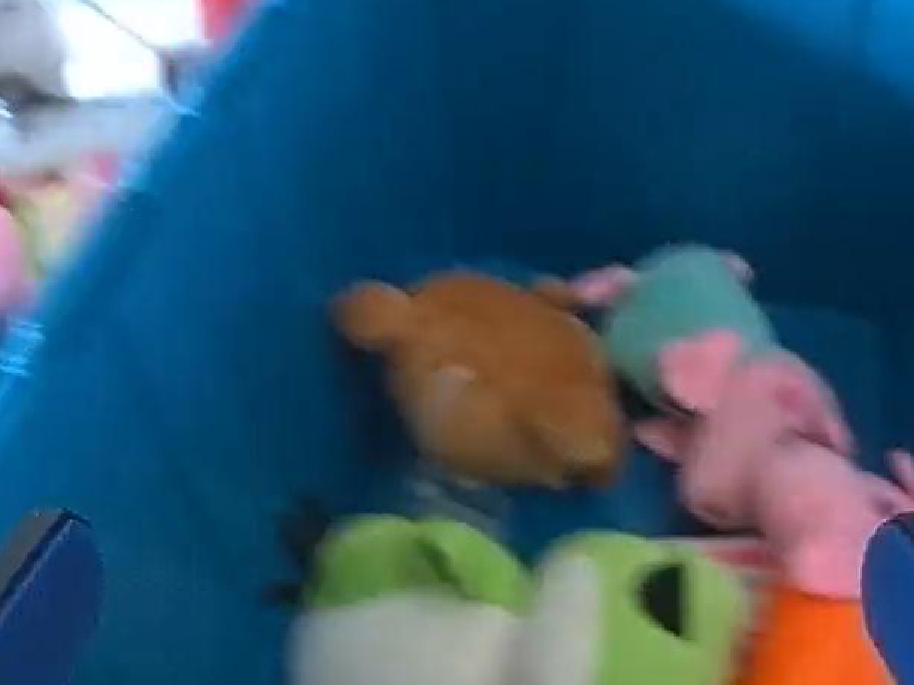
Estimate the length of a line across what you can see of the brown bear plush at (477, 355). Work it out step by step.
Physical size: about 10.2 cm
Opposite edges: (468, 273), (493, 485)
Size in pixels = sqrt((493 - 468)^2 + (485 - 273)^2) = 213 px
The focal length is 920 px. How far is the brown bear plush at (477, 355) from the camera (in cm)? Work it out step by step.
Depth = focal length * physical size / size in pixels = 920 * 10.2 / 213 = 44.1 cm
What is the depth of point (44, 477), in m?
0.23
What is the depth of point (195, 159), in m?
0.30
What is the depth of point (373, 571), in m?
0.37
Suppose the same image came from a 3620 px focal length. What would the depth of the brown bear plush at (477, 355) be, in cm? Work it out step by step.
Depth = focal length * physical size / size in pixels = 3620 * 10.2 / 213 = 173.4 cm
